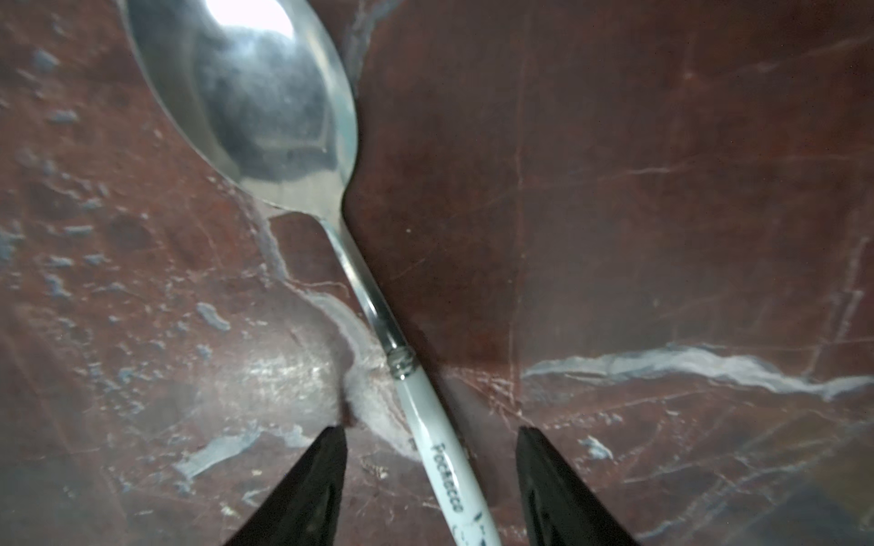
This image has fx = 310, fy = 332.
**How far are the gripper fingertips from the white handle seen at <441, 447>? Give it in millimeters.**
3 millimeters

